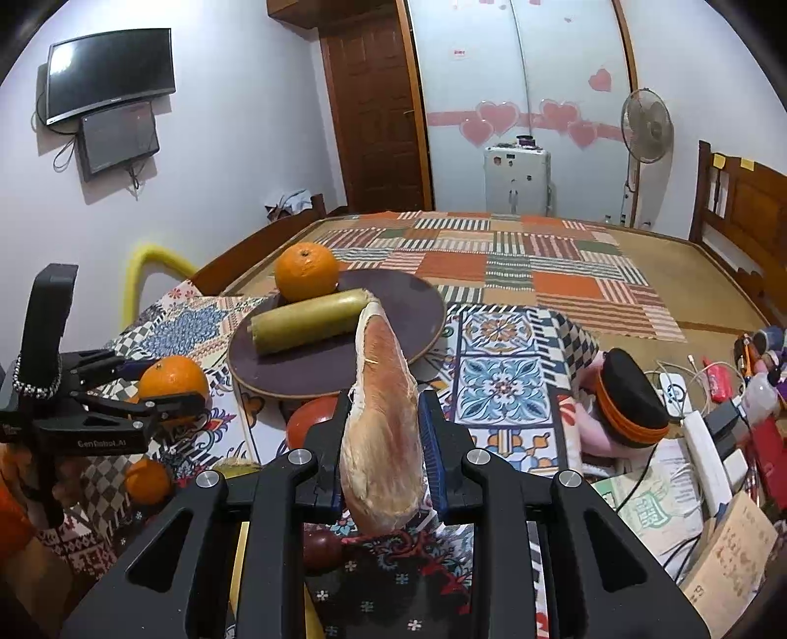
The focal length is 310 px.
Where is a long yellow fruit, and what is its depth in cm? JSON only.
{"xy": [320, 318], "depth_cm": 24.4}
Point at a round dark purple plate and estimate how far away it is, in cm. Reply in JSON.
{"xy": [318, 369], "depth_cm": 23.0}
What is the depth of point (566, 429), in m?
0.160
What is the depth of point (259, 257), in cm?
102.9
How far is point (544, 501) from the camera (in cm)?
6.1
